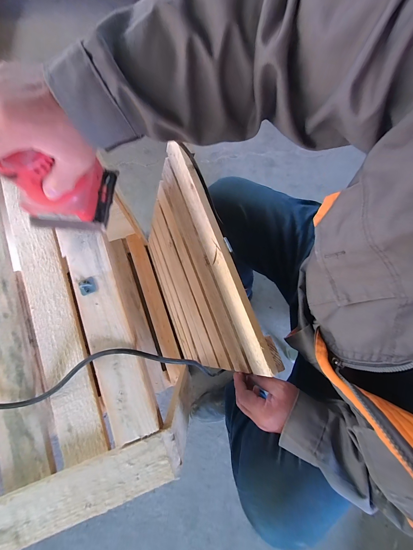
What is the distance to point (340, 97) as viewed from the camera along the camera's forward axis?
0.198 m

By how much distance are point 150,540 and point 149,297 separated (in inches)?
34.70

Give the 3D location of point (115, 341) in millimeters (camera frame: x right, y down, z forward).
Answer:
(-134, 98, 328)

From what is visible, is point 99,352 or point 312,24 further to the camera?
point 99,352

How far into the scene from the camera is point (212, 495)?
32.48 inches

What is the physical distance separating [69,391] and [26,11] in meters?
1.878

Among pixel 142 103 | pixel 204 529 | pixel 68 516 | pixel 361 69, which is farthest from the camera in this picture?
pixel 204 529

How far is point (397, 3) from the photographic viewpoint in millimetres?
149

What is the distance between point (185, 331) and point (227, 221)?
397 mm

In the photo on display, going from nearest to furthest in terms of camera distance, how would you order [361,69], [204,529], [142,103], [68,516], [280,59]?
[361,69] < [280,59] < [142,103] < [68,516] < [204,529]

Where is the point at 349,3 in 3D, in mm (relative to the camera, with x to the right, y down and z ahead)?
(109, -207, 170)

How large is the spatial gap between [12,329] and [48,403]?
12.4 centimetres

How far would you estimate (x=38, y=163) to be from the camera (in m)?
0.244

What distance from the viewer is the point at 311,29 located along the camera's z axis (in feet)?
0.639

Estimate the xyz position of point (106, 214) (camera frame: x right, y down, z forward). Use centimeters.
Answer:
(-15.6, -9.4, 34.9)

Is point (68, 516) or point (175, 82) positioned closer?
point (175, 82)

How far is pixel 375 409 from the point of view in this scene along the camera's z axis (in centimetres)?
19.4

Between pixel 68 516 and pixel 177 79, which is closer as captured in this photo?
pixel 177 79

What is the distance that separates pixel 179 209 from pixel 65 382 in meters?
0.385

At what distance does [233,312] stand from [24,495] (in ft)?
1.244

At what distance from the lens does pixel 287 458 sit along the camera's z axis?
38.7cm

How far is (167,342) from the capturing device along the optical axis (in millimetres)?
849

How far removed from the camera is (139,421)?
0.311 meters
